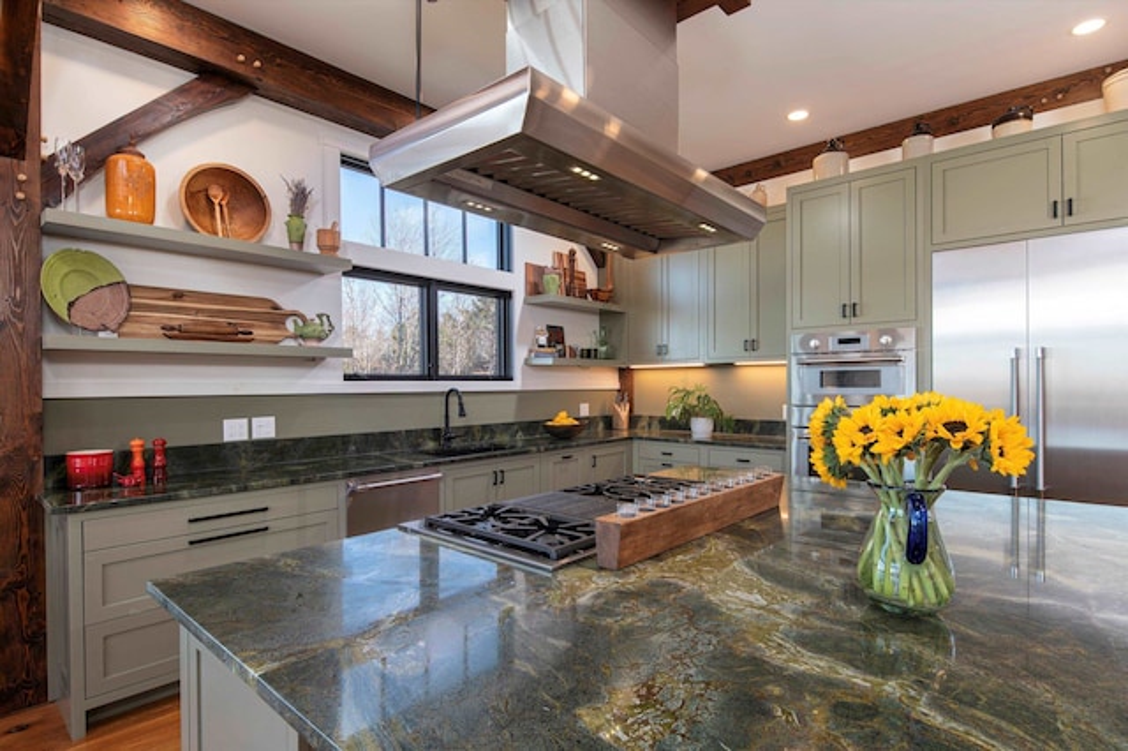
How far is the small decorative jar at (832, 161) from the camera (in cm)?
356.8
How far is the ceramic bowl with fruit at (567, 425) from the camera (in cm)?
415.8
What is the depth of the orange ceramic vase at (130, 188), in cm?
240.6
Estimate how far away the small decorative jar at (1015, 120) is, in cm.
296.3
